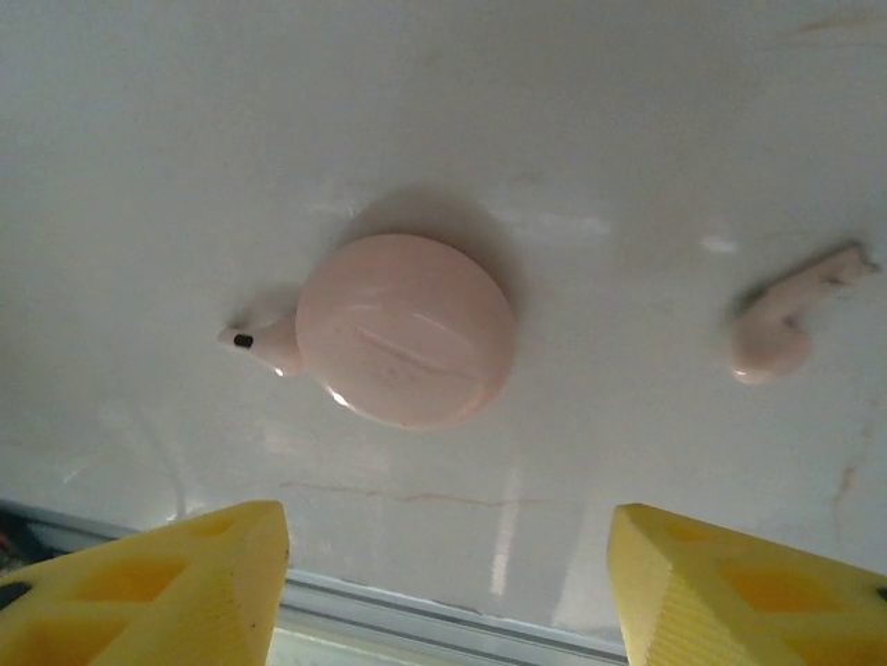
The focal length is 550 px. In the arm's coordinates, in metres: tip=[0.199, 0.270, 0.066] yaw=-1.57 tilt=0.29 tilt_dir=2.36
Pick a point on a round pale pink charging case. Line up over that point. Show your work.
Round pale pink charging case: at (405, 329)
Where the gripper would land: (479, 395)
Error right in the image ≈ -0.016 m
Error up in the image ≈ 0.016 m
Image right, in the arm's axes = (cos(yaw), sin(yaw)) = (cos(-1.57), sin(-1.57)) = (0.001, -1.000)
Image up, in the arm's axes = (-sin(yaw), cos(yaw)) = (1.000, 0.001)
Move = error right · image right + error up · image up = -0.016 · (0.001, -1.000) + 0.016 · (1.000, 0.001) = (0.016, 0.016) m
New position = tip + move = (0.199, 0.270) + (0.016, 0.016) = (0.215, 0.286) m
Distance to move = √(0.016² + 0.016²) = 0.023 m
Already lined up (within 0.02 m)? 0.023 ≥ 0.02, so no
